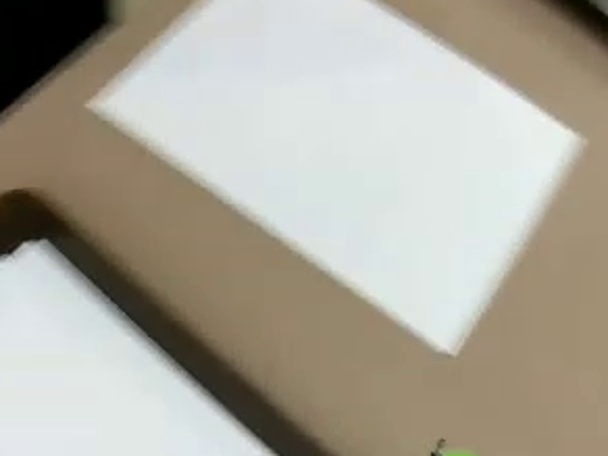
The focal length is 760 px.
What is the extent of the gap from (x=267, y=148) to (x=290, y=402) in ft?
0.569

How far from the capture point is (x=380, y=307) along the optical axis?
47.4 centimetres

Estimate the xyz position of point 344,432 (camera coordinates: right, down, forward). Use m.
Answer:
(0.026, 0.121, 0.437)

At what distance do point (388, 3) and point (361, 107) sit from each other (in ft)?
0.355

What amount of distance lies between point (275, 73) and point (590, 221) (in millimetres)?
255

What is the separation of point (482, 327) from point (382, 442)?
0.337 ft

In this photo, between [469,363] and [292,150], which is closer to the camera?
[469,363]

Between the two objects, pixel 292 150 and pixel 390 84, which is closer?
pixel 292 150

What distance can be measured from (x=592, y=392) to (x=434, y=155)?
0.650 feet

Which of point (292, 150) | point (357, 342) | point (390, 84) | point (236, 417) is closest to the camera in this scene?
point (236, 417)

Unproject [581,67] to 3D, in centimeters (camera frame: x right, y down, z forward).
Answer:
(23.5, -13.2, 59.2)

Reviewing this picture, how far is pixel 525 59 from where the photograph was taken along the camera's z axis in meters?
0.585

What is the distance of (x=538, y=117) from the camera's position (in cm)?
56.1

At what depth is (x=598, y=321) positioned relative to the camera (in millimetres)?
497

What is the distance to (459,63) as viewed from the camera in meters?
0.570

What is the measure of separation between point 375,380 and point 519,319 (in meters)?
0.110

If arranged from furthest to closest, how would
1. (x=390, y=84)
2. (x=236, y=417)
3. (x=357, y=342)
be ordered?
(x=390, y=84)
(x=357, y=342)
(x=236, y=417)

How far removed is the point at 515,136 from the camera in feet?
1.804

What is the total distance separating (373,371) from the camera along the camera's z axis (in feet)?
1.495

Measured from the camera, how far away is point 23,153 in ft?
1.571

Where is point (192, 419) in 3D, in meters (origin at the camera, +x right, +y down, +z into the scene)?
(-0.063, 0.111, 0.423)

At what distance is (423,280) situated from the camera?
1.599ft
